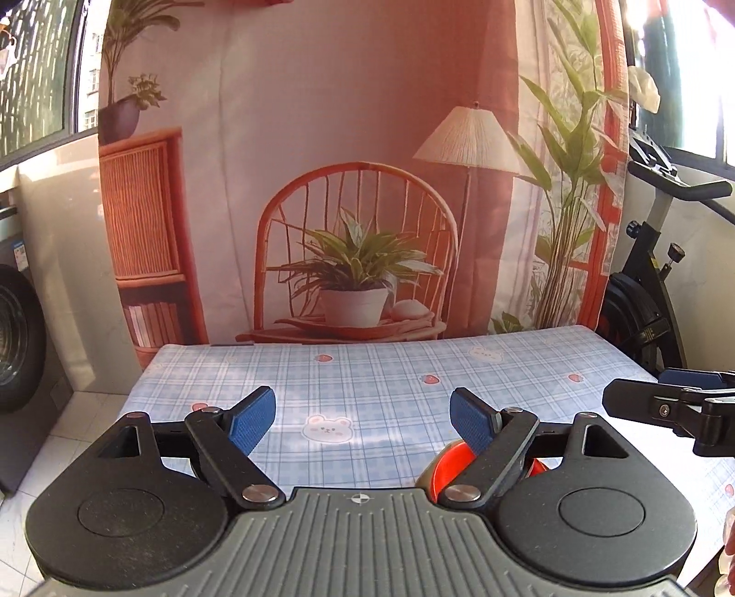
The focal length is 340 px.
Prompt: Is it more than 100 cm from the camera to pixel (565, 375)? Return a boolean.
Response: False

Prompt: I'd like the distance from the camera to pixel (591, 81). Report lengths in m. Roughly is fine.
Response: 0.55

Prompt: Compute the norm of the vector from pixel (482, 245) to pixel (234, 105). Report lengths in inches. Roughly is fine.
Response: 23

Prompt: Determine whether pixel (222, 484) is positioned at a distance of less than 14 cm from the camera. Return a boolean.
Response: True

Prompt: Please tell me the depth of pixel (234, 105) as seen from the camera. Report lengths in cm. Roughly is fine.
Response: 51

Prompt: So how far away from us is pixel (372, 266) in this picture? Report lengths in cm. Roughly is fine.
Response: 69

